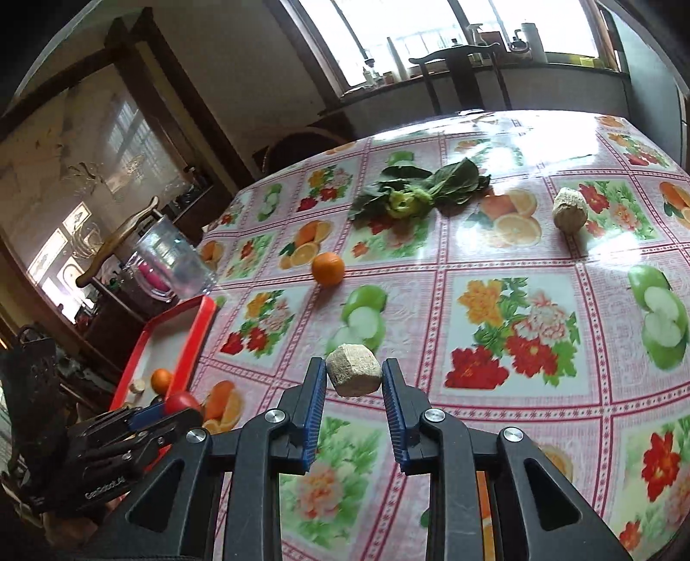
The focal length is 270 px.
Q1. Would the orange at pixel x=327, y=266 have to move rightward in the image to sit directly above or below the beige chunk at pixel x=571, y=207?
a: no
b: yes
A1. b

Q2. Which direction, left or right from the camera's perspective, does the beige chunk at pixel x=571, y=207 travel if someone pushes it directly away from the pale rough chunk at pixel x=353, y=369?
a: right
b: left
A2. a

Q3. If a sonar at the camera pinged, whose echo would come back first, the orange at pixel x=327, y=266 or the beige chunk at pixel x=571, y=207?
a: the orange
b: the beige chunk
A3. b

Q4. Of the two sideways gaps around the red-rimmed box at pixel x=183, y=328, is the gap to the left border the smaller one?
a: no
b: yes
A4. b

